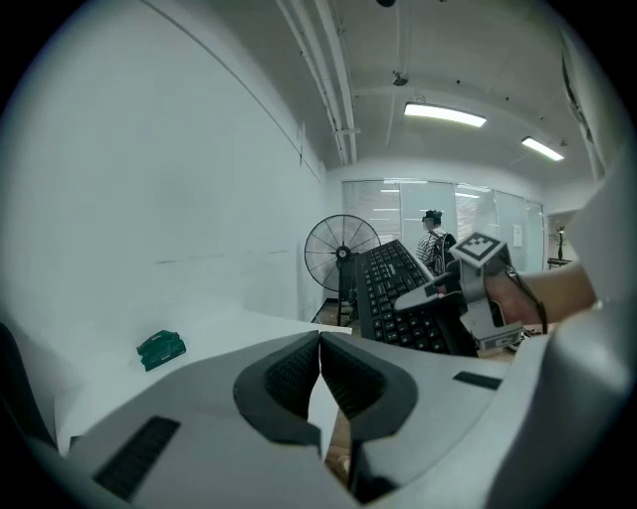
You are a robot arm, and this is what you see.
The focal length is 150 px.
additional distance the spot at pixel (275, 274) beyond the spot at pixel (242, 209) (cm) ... 36.3
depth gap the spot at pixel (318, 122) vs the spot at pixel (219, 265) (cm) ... 147.0
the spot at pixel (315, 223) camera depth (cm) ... 209.1
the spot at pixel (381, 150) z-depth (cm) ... 249.8
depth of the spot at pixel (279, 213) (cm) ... 116.8
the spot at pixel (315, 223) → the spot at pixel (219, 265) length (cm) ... 159.6
